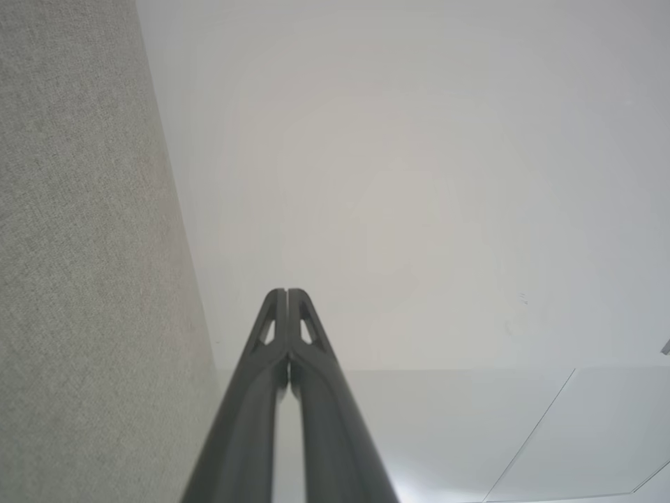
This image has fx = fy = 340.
Is the spot at <148, 122> less than 150 millimeters out from the lens?

nope

How far is the spot at <103, 143> from me, looking through this camera?

222 millimeters

The spot at <100, 328> — depth?

213 millimeters

Is the spot at <71, 311> less than 300 millimeters from the camera?

yep

Which has the lower depth value, the spot at <105, 223> or the spot at <168, 468>?

the spot at <105, 223>

Tell me how far into the scene the spot at <5, 354> sits, measured from the camera.

141 millimeters

